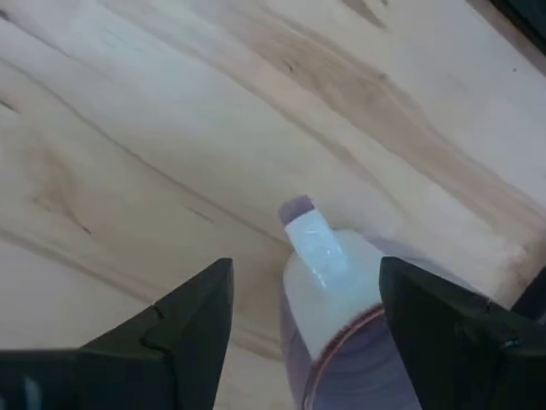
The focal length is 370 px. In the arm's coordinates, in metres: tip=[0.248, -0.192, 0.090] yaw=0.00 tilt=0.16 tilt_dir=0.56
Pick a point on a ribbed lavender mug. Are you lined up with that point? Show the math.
Ribbed lavender mug: at (347, 313)
Where the gripper would land: (266, 189)
Offset right in the image ≈ 0.016 m
Offset up in the image ≈ -0.021 m
Image right, in the arm's axes = (cos(yaw), sin(yaw)) = (cos(0.00), sin(0.00)) = (1.000, 0.000)
Image up, in the arm's axes = (-sin(yaw), cos(yaw)) = (0.000, 1.000)
Move = offset right * image right + offset up * image up = 0.016 * (1.000, 0.000) + (-0.021) * (0.000, 1.000) = (0.016, -0.021) m
Target = tip + move = (0.248, -0.192) + (0.016, -0.021) = (0.264, -0.213) m
Distance to move = sqrt(0.016^2 + (-0.021)^2) = 0.026 m
Lined up (within 0.02 m)? 0.026 >= 0.02, so no
